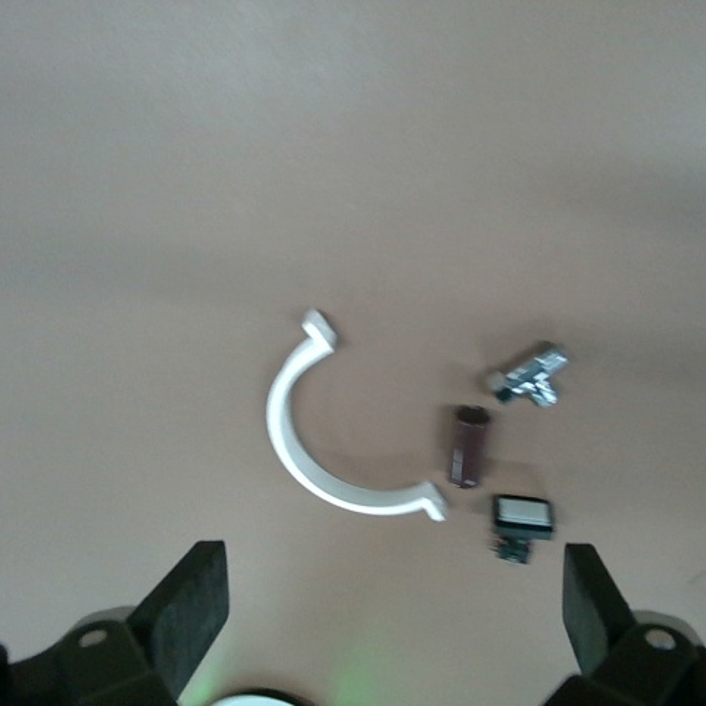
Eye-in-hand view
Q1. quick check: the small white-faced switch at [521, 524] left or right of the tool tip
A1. right

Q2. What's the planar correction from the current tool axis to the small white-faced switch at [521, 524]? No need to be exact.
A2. right 83 mm, then down 99 mm

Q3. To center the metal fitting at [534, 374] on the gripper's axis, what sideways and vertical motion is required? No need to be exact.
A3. right 86 mm, then up 28 mm

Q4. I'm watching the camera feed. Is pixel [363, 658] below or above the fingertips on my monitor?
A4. below

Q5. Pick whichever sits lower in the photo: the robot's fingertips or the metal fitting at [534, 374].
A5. the robot's fingertips

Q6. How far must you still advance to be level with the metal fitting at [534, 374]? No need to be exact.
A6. 262 mm

